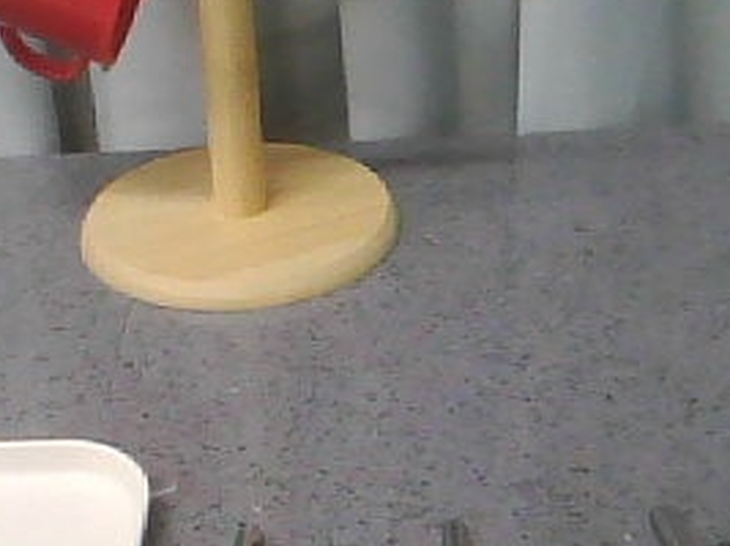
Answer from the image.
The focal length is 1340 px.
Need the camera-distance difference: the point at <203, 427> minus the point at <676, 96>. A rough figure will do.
-228 millimetres.
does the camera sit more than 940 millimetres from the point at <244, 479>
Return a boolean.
False
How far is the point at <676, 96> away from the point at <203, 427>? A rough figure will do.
353 millimetres.
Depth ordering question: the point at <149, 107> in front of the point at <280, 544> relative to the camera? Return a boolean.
False
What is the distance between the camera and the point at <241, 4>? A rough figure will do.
582 millimetres.
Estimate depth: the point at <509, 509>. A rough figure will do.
458 millimetres.
